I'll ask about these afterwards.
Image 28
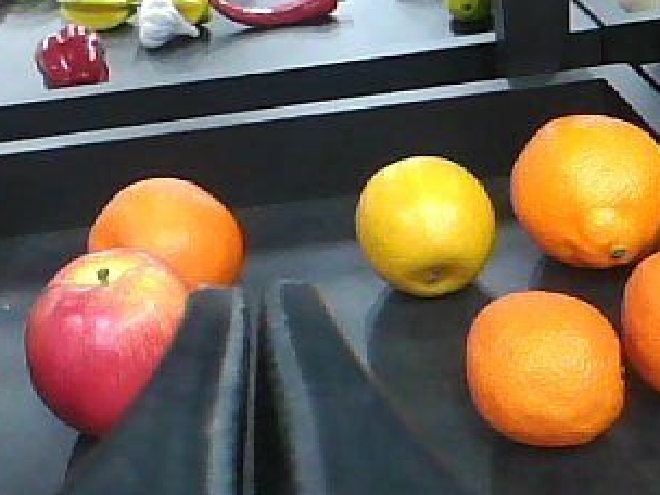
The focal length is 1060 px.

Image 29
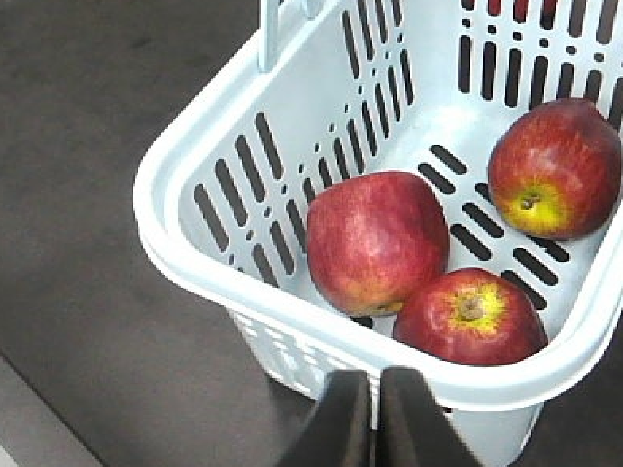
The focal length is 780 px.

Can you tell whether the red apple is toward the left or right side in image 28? left
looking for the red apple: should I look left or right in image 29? right
